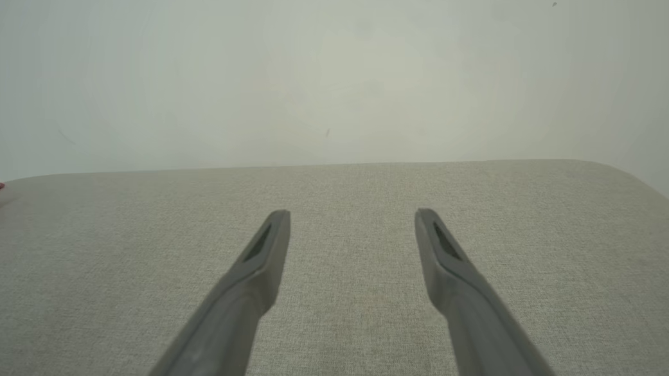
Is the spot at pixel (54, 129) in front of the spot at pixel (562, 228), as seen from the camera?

no

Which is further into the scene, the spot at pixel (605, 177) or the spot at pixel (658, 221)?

the spot at pixel (605, 177)

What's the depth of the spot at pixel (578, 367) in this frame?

16.7 centimetres

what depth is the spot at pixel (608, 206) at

29.8 centimetres

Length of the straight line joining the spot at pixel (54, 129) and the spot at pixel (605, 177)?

96.6 centimetres

